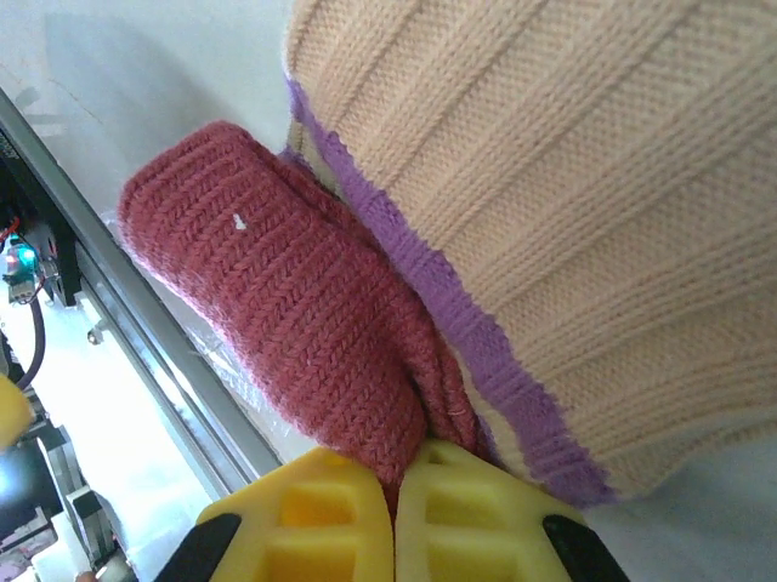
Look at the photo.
Input: does the maroon cuff fall within 9 centimetres of gripper tips
Yes or no?
Output: Yes.
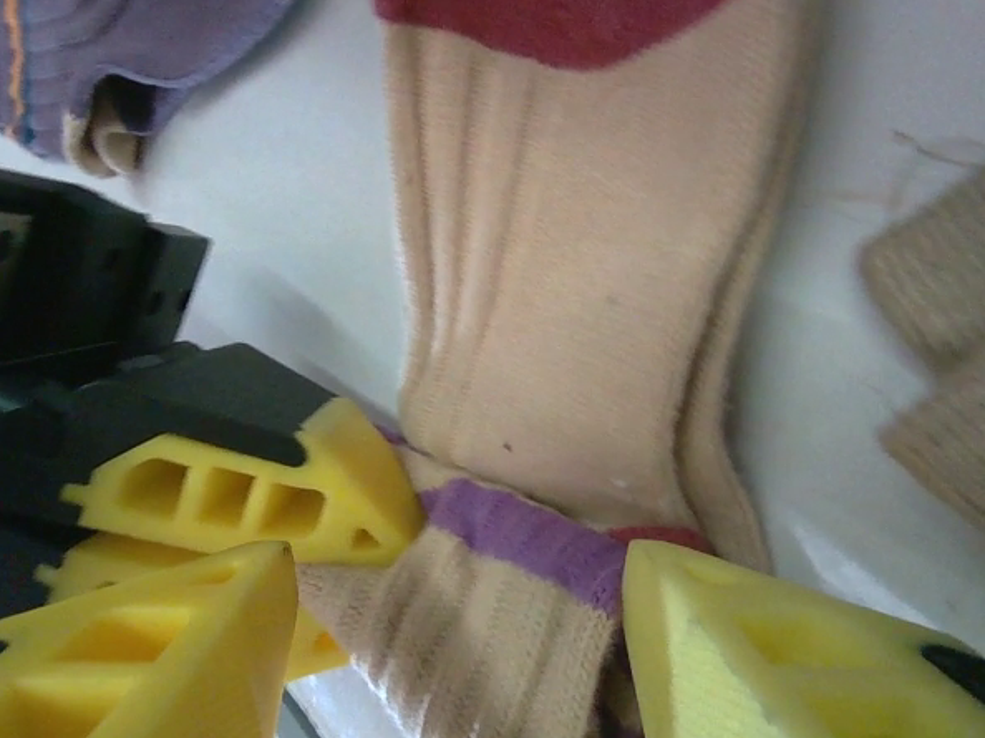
Input: does the beige sock located at <587, 274> fall within 2.6 centimetres of gripper tips
Yes or no?
Output: No.
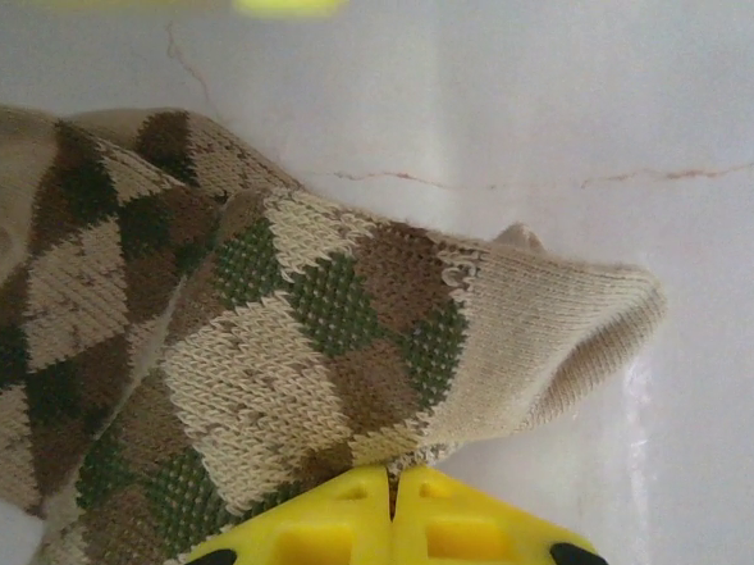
Input: does the diamond sock located at <296, 333> fall within 7 centimetres of gripper tips
Yes or no?
Output: Yes.
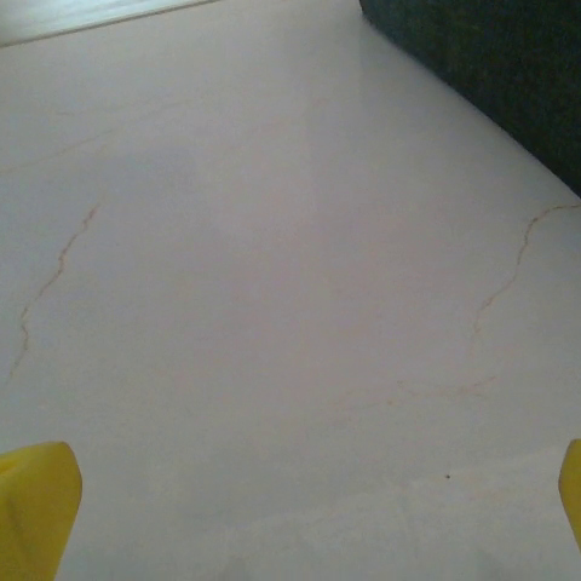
Input: does the grey box located at <576, 110> fall within 40 centimetres of gripper tips
Yes or no?
Output: Yes.
